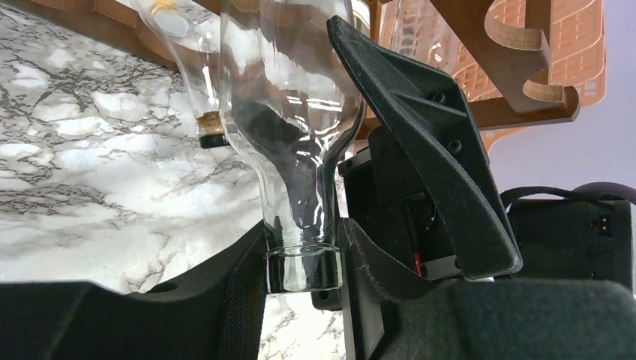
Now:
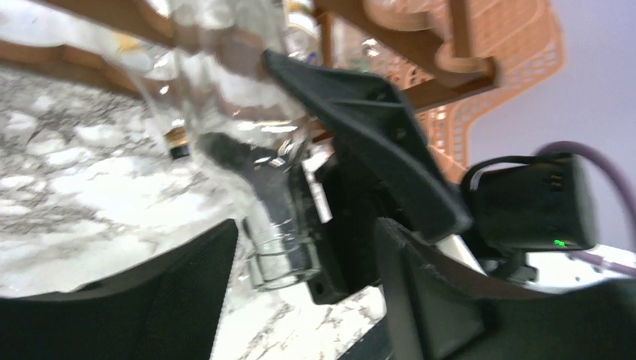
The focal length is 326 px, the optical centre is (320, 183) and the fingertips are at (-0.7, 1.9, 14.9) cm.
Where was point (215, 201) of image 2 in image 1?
[235, 195]
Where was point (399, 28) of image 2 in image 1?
[504, 44]
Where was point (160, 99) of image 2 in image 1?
[194, 72]
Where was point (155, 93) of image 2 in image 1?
[189, 64]
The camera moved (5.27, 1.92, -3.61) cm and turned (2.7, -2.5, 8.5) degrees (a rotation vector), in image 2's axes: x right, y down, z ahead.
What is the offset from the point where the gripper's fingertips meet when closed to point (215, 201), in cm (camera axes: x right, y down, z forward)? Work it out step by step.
In image 1: (235, 195)
Lens distortion: small
Without the rotation = (235, 195) rotated by (-2.7, 2.5, -8.5) degrees = (254, 221)
Parallax in x = 254 − 215 = 39 px
Pixels from centre = 254 − 320 = -66 px
Depth = (focal length × move right − pixels from centre × move ahead) ÷ parallax = (326 × 5.27 − (-66) × (-3.61)) ÷ 39 = (1718.02 − 238.26) ÷ 39 = 1479.76 ÷ 39 = 37.9 cm
Right of the camera = (x − centre x) × depth ÷ focal length = (215 − 320) × 37.9 ÷ 326 = -12.2 cm
Down from the camera = (y − centre y) × depth ÷ focal length = (201 − 183) × 37.9 ÷ 326 = 2.1 cm
Offset = (right, down, depth) − fingertips = (-12.2, 2.1, 37.9) − (-0.7, 1.9, 14.9) = (-11.5, 0.2, 23.0) cm
Between the fingers? no
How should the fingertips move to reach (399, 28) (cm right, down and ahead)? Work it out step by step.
In image 1: (504, 44)
Lens distortion: small
Without the rotation = (504, 44) rotated by (-2.7, 2.5, -8.5) degrees = (497, 32)
Parallax in x = 497 − 399 = 98 px
Pixels from centre = 497 − 320 = 177 px
Depth = (focal length × move right − pixels from centre × move ahead) ÷ parallax = (326 × 5.27 − 177 × (-3.61)) ÷ 98 = (1718.02 − (-638.97)) ÷ 98 = 2356.99 ÷ 98 = 24.1 cm
Right of the camera ≈ 5.9 cm
Down from the camera ≈ -11.6 cm
Offset = (right, down, depth) − fingertips = (5.9, -11.6, 24.1) − (-0.7, 1.9, 14.9) = (6.6, -13.5, 9.2) cm
Between the fingers? no
